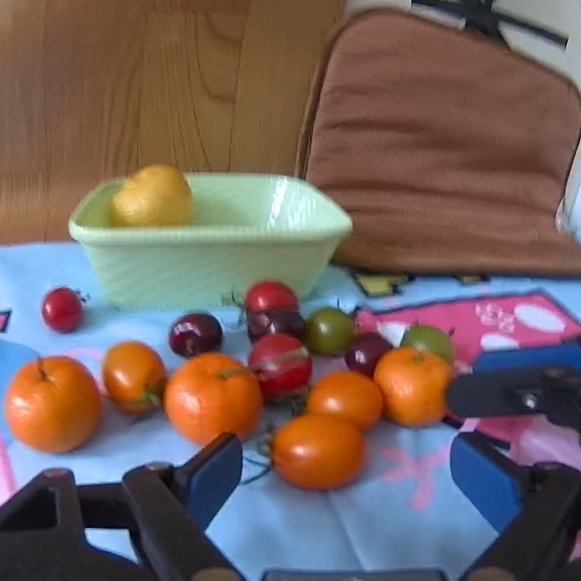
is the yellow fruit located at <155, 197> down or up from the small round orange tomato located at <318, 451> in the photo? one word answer up
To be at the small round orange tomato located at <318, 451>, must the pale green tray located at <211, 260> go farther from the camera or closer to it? closer
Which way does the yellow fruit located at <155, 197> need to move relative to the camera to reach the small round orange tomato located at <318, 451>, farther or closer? closer
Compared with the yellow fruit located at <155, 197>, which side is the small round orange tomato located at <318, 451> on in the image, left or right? right
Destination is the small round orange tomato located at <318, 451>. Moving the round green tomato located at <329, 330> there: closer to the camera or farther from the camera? closer
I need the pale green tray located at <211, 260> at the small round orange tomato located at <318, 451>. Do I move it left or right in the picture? right
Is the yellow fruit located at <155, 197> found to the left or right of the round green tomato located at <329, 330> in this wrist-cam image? left
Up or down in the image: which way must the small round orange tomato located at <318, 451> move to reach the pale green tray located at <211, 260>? up
